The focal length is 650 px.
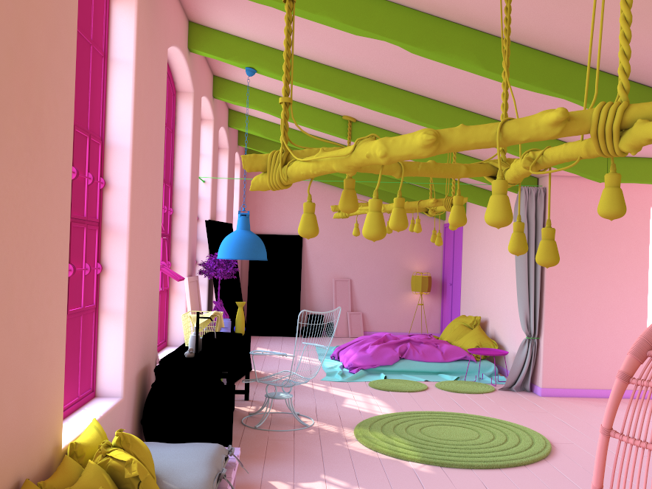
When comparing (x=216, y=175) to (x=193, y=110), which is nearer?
(x=193, y=110)

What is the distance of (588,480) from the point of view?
17.3 ft

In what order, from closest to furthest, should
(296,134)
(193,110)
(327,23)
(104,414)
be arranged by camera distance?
(104,414) → (327,23) → (193,110) → (296,134)

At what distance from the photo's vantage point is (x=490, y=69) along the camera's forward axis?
4845mm

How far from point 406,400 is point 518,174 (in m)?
5.58

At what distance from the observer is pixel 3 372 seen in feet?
8.82

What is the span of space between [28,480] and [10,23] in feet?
6.33

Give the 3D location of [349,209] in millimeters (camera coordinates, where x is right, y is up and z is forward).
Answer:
(118, 170, 3218)

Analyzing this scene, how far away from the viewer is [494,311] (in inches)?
423

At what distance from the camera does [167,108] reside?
6944 mm

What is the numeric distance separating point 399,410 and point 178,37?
4.67 m

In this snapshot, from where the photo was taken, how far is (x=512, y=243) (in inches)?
132

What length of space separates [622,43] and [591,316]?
7033mm

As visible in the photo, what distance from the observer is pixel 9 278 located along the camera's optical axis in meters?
2.72

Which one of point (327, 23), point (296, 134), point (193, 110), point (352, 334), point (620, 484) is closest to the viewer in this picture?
point (327, 23)

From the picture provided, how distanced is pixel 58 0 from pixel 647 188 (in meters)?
7.88

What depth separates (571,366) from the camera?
28.3ft

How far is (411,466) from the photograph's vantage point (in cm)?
551

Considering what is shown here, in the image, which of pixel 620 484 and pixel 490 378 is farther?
pixel 490 378

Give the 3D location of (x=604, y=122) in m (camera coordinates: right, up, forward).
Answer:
(0.96, 0.42, 2.24)

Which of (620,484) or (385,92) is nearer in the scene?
(620,484)

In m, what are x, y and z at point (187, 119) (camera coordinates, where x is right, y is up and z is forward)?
(-1.53, 1.38, 7.28)

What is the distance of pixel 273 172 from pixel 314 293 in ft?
37.3
